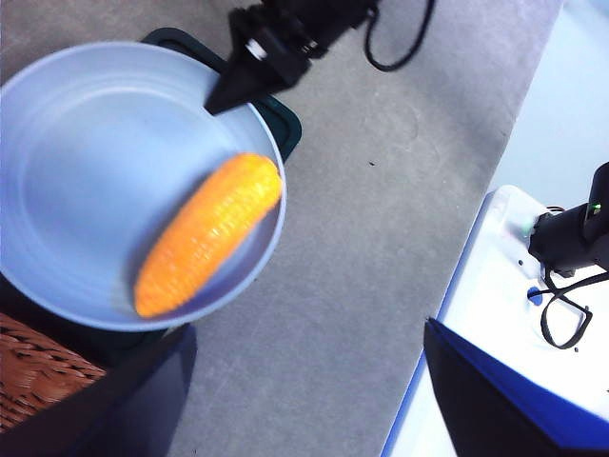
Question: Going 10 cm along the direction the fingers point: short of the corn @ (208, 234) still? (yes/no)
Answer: yes

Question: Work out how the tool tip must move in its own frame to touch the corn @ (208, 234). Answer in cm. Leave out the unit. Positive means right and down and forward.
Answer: [-7.2, 3.7, 17.2]

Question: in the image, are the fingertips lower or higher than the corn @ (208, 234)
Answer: lower

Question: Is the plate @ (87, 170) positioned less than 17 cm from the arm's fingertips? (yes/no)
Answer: no

